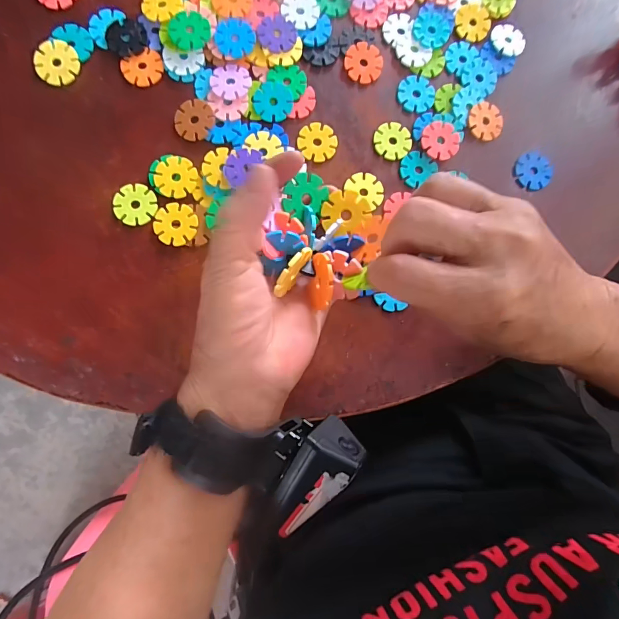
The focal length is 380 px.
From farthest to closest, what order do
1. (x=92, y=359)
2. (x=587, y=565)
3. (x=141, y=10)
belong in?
1. (x=141, y=10)
2. (x=92, y=359)
3. (x=587, y=565)

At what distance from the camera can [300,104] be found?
31.0cm

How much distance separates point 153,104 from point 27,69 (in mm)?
96

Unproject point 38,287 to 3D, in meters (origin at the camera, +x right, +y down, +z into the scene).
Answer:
(-0.188, -0.015, 0.265)

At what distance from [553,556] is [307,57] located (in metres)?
0.366

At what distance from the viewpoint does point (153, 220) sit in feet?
0.945

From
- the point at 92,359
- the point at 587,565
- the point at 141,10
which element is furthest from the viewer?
the point at 141,10

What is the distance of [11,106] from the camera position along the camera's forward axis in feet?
0.934

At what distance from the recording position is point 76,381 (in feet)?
0.885

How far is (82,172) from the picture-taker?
0.285m

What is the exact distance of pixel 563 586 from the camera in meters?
0.164

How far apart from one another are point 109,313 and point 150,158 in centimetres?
12.2

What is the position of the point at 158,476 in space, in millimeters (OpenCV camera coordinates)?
(-74, 82, 188)

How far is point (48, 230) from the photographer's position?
272 millimetres

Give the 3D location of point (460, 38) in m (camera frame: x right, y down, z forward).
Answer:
(0.129, -0.232, 0.329)

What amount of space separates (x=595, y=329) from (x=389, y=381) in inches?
5.53

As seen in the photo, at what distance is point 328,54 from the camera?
0.316m

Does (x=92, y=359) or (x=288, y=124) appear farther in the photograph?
(x=288, y=124)

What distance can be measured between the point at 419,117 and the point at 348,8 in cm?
11.0

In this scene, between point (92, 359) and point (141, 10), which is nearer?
point (92, 359)

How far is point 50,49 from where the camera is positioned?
0.290m

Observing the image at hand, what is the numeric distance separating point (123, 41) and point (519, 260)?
33.1 centimetres

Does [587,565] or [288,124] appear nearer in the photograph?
[587,565]
